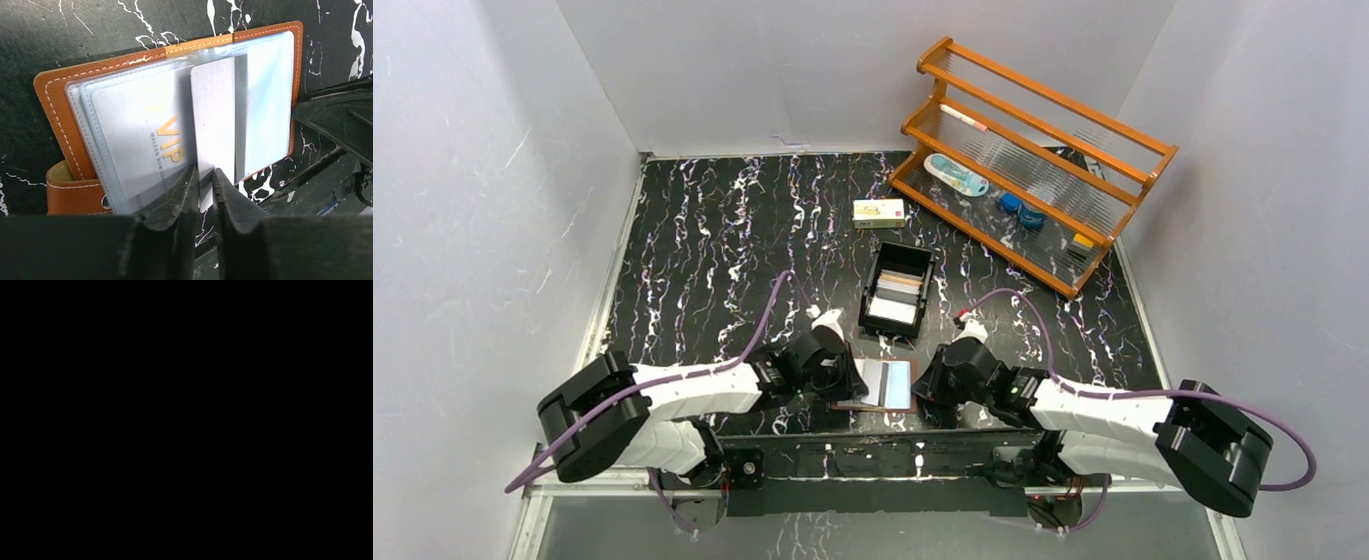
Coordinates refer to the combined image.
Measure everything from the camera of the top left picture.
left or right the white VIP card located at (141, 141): left
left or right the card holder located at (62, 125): left
